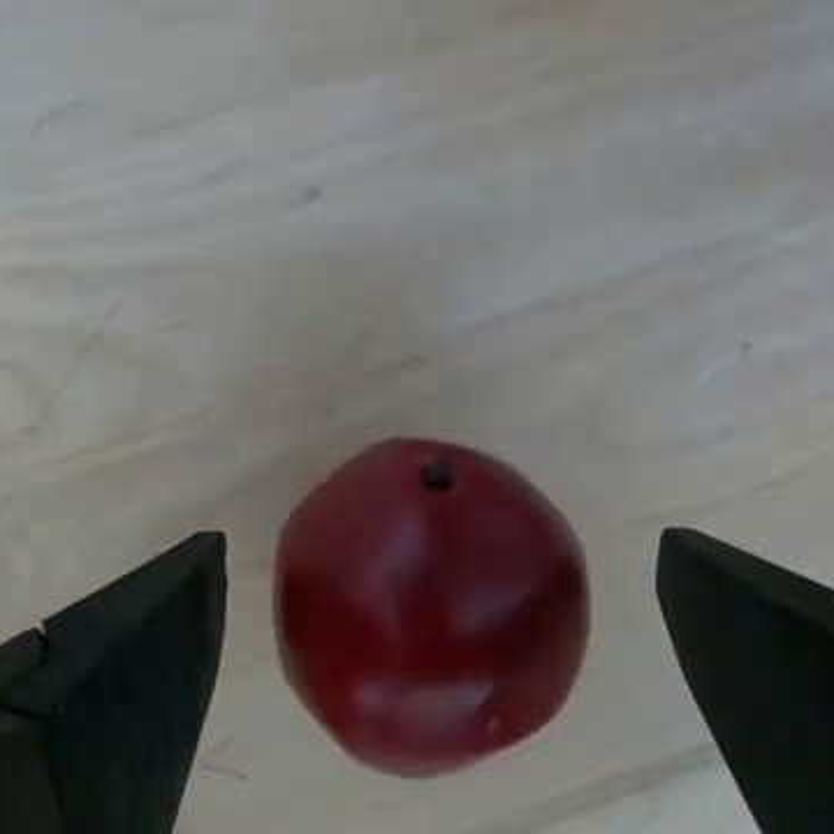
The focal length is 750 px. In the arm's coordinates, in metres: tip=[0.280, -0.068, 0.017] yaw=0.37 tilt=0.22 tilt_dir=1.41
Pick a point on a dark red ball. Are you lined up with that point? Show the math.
Dark red ball: at (429, 605)
Going straight down, the gripper lands at: (438, 554)
Offset right in the picture ≈ -0.004 m
Offset up in the picture ≈ 0.000 m
Picture right, in the arm's axes = (cos(yaw), sin(yaw)) = (cos(0.37), sin(0.37)) = (0.932, 0.362)
Picture up, in the arm's axes = (-sin(yaw), cos(yaw)) = (-0.362, 0.932)
Move = offset right × picture right + offset up × picture up = -0.004 × (0.932, 0.362) + 0.000 × (-0.362, 0.932) = (-0.004, -0.001) m
New position = tip + move = (0.280, -0.068) + (-0.004, -0.001) = (0.276, -0.069) m
Length of the move = √((-0.004)² + (-0.001)²) = 0.004 m
Lined up (within 0.02 m)? 0.004 < 0.02, so yes
